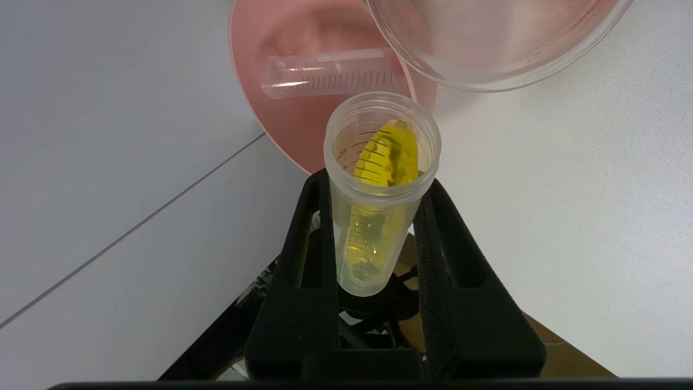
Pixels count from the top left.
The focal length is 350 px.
[request] Between the emptied tube at (331, 73) and pixel (172, 78), how far is it, in inches? Tell me briefly.
[reply] They're about 5.5 inches apart.
[request] Between pixel (497, 228) and pixel (576, 125), how far is it, in inches? Tell me briefly.
[reply] They're about 4.6 inches apart.
[request] Between pixel (613, 37) and pixel (285, 129), how far is it, in inches? Tell me briefly.
[reply] They're about 8.5 inches apart.
[request] Between pixel (181, 85) and pixel (67, 243), how far is it, in inches? Tell me briefly.
[reply] They're about 6.6 inches apart.
